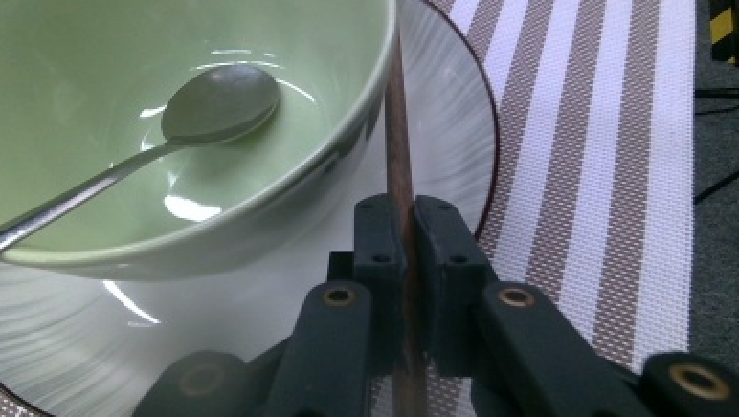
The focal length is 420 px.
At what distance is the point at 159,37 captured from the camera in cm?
14.6

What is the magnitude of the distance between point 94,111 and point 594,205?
0.176 meters

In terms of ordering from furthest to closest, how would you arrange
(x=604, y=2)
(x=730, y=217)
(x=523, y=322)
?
(x=730, y=217)
(x=604, y=2)
(x=523, y=322)

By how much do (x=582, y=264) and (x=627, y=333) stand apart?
2.4cm

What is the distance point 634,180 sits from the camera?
0.150 meters

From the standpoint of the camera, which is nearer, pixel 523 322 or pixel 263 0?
pixel 523 322

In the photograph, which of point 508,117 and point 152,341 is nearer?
point 152,341

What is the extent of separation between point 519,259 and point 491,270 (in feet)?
0.229

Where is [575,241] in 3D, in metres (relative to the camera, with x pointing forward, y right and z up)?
(0.141, 0.070, -0.011)

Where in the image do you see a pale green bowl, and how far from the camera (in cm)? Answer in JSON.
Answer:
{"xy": [150, 90], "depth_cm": 15.1}

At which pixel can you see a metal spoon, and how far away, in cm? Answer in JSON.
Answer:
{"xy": [219, 104], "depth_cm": 14.2}

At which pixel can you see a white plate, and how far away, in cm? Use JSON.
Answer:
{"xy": [439, 127], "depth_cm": 14.6}

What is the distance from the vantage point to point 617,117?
162 millimetres

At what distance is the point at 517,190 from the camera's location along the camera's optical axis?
0.152 m

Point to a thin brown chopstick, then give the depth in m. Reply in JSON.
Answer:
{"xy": [399, 138], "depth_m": 0.114}

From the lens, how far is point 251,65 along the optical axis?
15.6 cm

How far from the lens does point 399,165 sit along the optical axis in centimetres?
10.8

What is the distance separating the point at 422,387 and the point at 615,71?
159mm

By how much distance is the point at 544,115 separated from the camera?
0.166 metres

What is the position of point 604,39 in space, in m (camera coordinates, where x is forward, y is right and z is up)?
(0.182, 0.103, 0.075)

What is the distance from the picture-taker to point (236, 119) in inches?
5.53
